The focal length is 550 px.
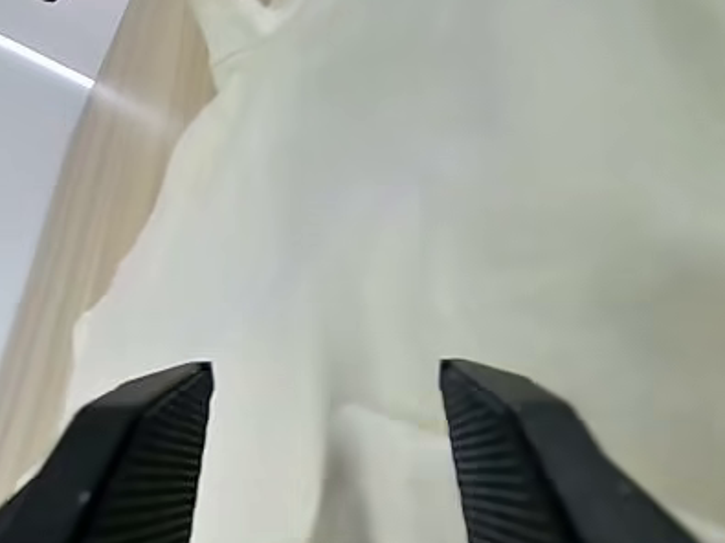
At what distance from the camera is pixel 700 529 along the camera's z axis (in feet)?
0.296

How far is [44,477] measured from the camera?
59 mm

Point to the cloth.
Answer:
(540, 109)

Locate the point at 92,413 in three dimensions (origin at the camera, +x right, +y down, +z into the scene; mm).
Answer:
(-35, 18, 68)

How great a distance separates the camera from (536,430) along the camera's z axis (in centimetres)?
6.9

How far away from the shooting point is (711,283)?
0.103m

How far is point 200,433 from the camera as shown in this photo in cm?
9.3

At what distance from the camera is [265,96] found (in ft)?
0.883

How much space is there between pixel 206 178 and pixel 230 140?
1.03 inches

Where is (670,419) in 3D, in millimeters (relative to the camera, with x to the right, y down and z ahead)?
(52, 25, 99)

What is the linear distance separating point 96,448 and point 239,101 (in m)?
0.258

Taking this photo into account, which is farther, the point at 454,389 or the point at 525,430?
the point at 454,389

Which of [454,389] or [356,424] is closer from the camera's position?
[454,389]

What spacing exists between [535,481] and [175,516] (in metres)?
0.051

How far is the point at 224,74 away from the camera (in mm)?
325

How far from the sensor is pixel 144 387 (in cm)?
7.7
